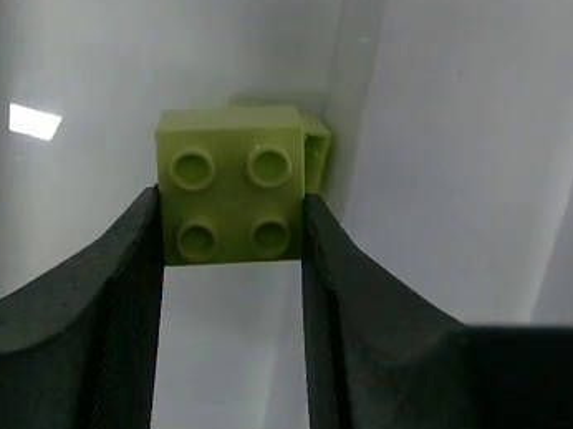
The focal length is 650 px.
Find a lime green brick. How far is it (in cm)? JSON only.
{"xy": [234, 168], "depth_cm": 13.6}
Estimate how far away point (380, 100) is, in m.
0.221
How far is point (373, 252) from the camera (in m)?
0.238
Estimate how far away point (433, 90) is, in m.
0.222
